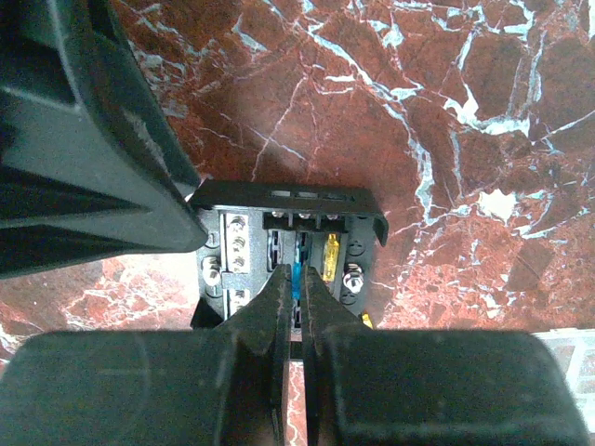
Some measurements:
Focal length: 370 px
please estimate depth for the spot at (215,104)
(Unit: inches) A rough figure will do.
6 inches

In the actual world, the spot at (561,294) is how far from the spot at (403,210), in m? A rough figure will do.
0.11 metres

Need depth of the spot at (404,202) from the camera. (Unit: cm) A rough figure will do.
18 centimetres

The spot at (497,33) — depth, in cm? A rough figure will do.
15 centimetres

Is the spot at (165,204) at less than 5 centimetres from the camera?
No

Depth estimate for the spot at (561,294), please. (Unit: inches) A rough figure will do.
8 inches

